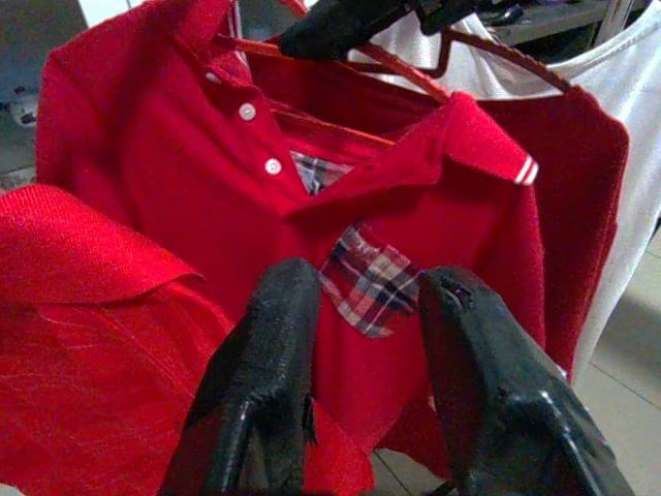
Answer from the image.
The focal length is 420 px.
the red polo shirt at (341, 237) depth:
11.6 in
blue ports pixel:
not found
